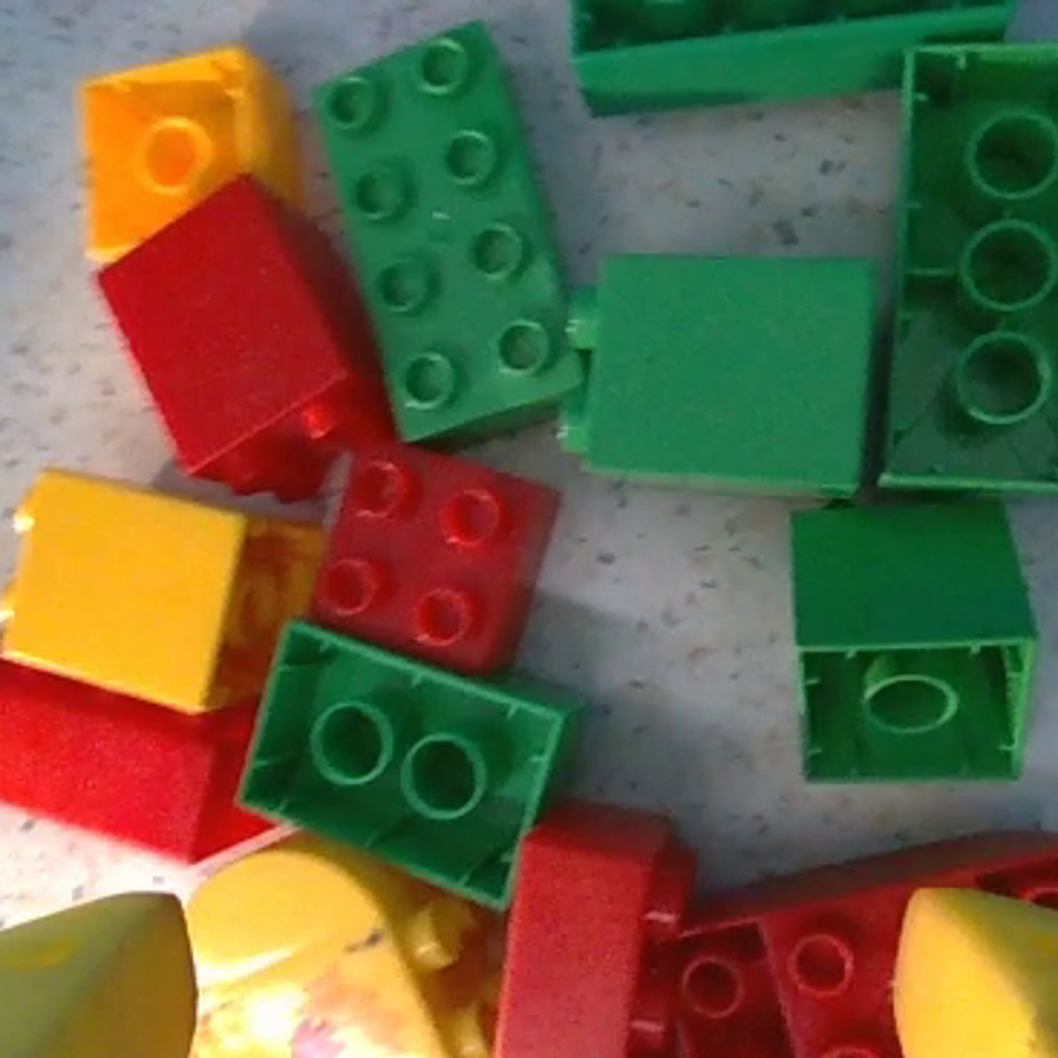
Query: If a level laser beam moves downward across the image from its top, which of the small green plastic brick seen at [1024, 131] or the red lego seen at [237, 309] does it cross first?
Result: the small green plastic brick
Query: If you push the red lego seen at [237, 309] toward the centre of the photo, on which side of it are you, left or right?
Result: left
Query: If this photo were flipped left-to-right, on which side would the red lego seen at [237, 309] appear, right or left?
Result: right
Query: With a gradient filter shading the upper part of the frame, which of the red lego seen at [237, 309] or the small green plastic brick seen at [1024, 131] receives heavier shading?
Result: the small green plastic brick
